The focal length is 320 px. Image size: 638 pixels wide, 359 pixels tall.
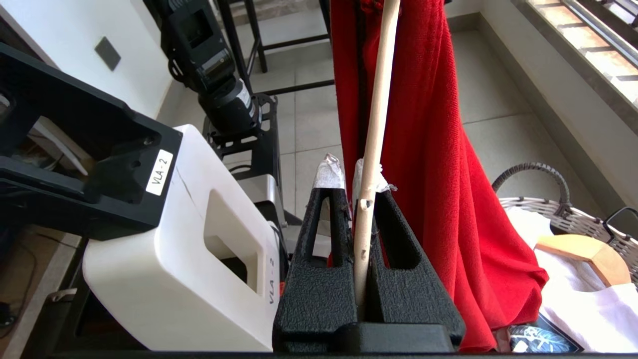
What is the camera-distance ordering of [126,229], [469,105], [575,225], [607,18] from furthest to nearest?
[469,105] > [607,18] > [575,225] > [126,229]

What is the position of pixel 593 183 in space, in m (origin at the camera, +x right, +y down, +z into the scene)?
(0.745, 0.005, 0.874)

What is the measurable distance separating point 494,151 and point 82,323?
43.81 inches

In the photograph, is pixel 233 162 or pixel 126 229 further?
pixel 233 162

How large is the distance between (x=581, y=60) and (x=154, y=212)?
106.0 centimetres

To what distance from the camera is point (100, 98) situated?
0.23m

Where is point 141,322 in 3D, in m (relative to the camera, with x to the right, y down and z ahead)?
(-0.151, 0.119, 0.269)

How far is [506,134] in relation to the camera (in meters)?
1.08

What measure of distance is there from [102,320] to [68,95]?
1.068ft

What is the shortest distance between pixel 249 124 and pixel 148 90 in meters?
1.05

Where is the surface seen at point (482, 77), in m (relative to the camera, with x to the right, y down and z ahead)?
(0.637, -0.412, 1.271)

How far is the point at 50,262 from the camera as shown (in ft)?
3.52

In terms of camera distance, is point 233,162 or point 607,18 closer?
point 233,162

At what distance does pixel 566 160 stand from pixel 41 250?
175.0 cm

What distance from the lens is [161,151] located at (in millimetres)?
247

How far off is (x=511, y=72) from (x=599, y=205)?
597mm

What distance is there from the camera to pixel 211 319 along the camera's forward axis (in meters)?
0.28

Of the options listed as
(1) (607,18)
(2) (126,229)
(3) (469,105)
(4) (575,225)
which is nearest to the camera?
(2) (126,229)

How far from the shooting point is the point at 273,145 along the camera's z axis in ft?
1.90

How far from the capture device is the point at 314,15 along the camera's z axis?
4.566ft

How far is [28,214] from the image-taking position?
0.614 ft

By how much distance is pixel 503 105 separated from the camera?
115.8 centimetres

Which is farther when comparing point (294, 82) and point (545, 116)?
point (294, 82)
